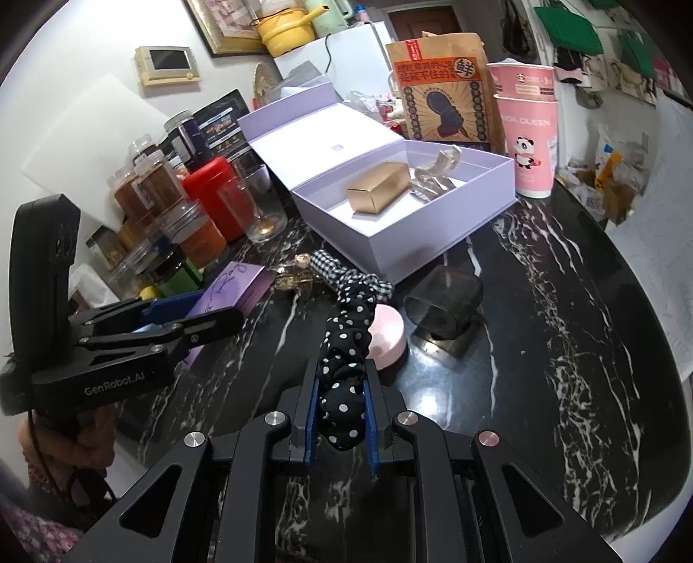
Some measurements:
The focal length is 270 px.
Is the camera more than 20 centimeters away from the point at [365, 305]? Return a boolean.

False

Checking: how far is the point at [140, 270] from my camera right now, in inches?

Roughly 14.3 inches from the viewpoint.

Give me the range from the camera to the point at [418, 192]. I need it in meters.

Looks like 0.348 meters.

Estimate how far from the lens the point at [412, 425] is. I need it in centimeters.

Its depth is about 7.3 centimeters.

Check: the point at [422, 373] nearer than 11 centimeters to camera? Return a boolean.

False

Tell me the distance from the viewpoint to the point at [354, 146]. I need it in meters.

Somewhere near 0.398 meters.

